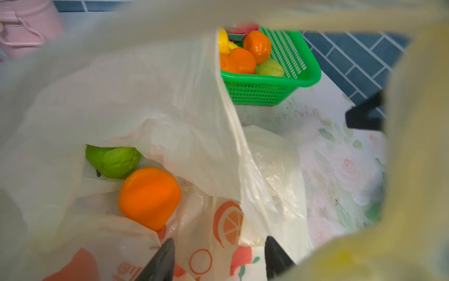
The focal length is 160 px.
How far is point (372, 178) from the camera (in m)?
0.37
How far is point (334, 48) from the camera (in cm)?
53.6
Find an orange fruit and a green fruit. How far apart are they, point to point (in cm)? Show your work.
Orange fruit: pixel (149, 197), depth ≈ 19.4 cm
Green fruit: pixel (113, 159), depth ≈ 20.0 cm
Difference in the image plane ≈ 6.5 cm
Depth difference = 20.0 − 19.4 = 0.6 cm
Distance = √(difference in the image plane² + depth difference²) = √(6.5² + 0.6²) = 6.5 cm
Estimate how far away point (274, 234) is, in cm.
11.5
